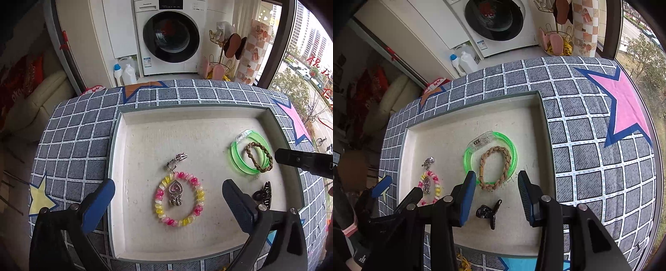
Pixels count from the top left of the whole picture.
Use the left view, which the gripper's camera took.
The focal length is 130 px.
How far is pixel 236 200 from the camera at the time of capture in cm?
7.7

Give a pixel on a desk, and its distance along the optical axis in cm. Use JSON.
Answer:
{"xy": [83, 129], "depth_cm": 22.2}

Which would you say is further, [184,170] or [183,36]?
[183,36]

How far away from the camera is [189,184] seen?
6.41 inches

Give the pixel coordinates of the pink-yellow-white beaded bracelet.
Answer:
(179, 198)

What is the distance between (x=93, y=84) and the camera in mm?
859

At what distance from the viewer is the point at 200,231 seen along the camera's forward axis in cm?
13.2

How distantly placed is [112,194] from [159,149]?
10.7cm

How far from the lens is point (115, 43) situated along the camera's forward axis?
2.770 feet

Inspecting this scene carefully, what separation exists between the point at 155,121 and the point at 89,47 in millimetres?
892

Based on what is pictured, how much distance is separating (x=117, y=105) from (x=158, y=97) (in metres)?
0.088

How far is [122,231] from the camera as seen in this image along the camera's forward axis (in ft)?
0.423

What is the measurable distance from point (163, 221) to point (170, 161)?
0.080m

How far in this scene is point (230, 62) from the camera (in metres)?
1.015

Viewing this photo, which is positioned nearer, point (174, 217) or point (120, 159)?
point (174, 217)

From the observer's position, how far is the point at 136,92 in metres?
0.261

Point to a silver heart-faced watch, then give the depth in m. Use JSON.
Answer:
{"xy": [175, 188], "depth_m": 0.158}

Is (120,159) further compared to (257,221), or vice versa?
(120,159)

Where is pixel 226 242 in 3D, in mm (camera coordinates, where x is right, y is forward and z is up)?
(79, 120, -134)

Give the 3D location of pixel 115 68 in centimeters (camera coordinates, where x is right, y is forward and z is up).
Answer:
(-47.8, 96.2, 68.2)

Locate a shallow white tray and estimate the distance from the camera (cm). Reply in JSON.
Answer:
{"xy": [122, 187], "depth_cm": 16.3}
